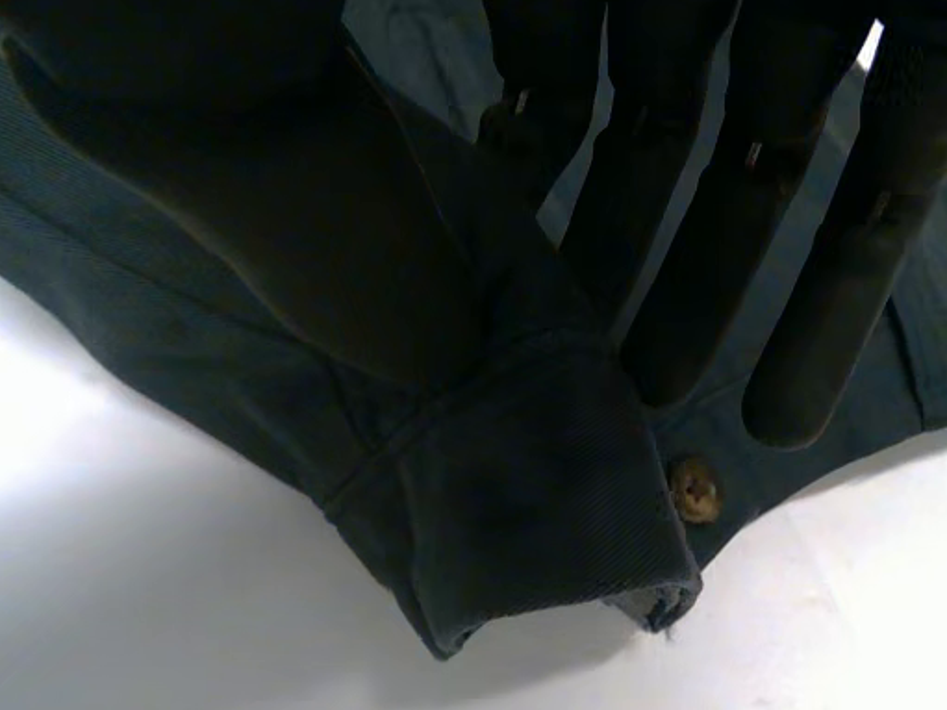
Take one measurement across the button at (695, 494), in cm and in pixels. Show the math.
Physical span ≈ 2.0 cm
Edges: (684, 461), (705, 522)
Span in the image = sqrt((705 - 684)^2 + (522 - 461)^2) = 65 px
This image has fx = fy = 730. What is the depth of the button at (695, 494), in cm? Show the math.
Depth = focal length * physical span / span in the image = 730 * 2.0 / 65 = 22.5 cm
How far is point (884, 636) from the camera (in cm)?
24.2
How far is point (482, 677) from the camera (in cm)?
16.7
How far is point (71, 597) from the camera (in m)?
0.134
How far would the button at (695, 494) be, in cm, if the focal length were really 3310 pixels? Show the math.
Depth = focal length * physical span / span in the image = 3310 * 2.0 / 65 = 101.8 cm
